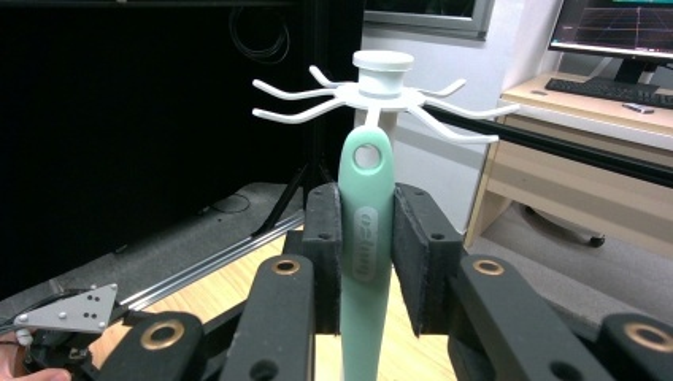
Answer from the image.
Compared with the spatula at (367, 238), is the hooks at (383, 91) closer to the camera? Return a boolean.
false
